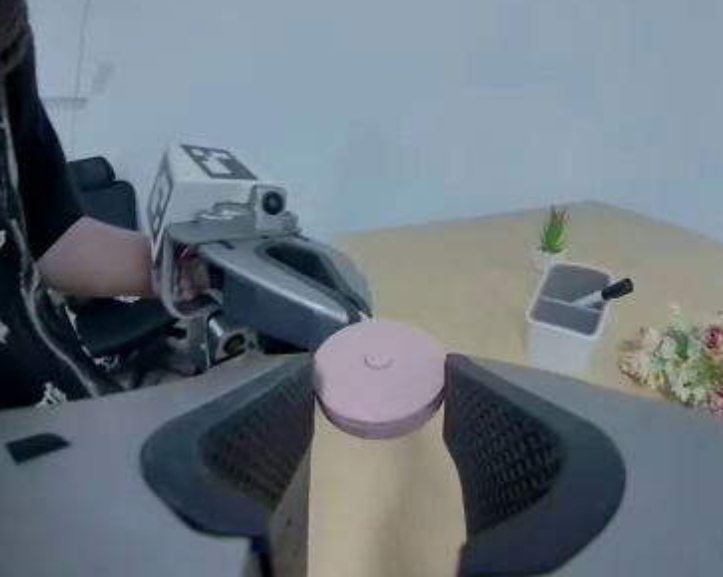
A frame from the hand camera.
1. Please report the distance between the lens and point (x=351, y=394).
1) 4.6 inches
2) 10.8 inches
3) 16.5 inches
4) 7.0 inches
1
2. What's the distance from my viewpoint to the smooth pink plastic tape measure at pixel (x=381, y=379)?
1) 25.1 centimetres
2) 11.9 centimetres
2
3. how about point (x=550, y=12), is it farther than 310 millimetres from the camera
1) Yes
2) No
1
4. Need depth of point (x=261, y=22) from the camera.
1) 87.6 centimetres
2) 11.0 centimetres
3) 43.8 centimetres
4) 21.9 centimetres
1
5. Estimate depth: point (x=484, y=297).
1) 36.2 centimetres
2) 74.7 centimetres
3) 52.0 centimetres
3
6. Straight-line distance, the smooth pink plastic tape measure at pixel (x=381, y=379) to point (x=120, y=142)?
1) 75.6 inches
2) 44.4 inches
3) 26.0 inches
1
